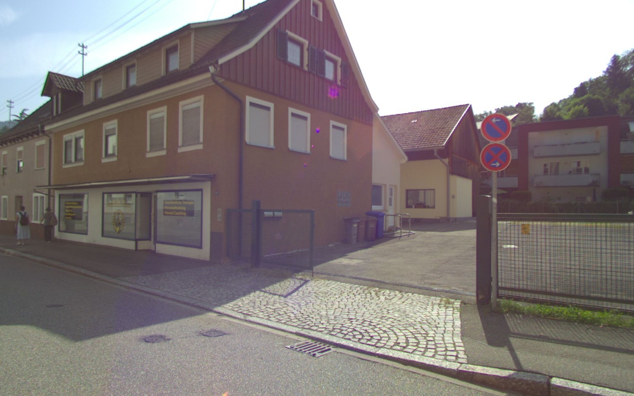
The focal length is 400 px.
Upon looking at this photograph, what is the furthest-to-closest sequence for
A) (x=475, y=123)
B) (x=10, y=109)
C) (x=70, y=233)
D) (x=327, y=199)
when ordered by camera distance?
(x=10, y=109)
(x=475, y=123)
(x=70, y=233)
(x=327, y=199)

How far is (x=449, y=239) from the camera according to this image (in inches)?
654

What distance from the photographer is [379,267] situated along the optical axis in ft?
32.7

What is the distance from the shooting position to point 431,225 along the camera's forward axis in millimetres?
25670

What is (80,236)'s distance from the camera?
16.2m

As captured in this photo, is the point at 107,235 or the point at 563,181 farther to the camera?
the point at 563,181

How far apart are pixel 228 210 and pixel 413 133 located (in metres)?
19.6

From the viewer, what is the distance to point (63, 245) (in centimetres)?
1665

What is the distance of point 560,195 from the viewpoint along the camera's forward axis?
4350 cm

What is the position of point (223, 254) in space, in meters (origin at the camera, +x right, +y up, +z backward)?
(-2.57, -1.52, -10.82)

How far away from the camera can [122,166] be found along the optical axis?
1422 cm

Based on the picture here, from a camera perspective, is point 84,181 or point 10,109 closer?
point 84,181

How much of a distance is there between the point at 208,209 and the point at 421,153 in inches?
765

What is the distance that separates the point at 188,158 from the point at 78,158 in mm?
8585

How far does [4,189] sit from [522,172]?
46140mm

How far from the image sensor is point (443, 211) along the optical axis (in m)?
26.6

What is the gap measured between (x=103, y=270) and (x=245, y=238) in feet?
12.7

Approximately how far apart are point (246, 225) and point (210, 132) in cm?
281

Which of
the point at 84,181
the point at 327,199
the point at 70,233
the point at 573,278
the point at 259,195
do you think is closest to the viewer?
the point at 573,278

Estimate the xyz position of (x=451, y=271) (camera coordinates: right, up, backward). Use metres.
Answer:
(3.10, -1.65, -9.48)

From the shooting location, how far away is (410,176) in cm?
2789

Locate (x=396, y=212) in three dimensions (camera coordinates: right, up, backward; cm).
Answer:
(392, -68, -2020)

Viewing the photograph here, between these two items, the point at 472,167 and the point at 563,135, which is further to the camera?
the point at 563,135
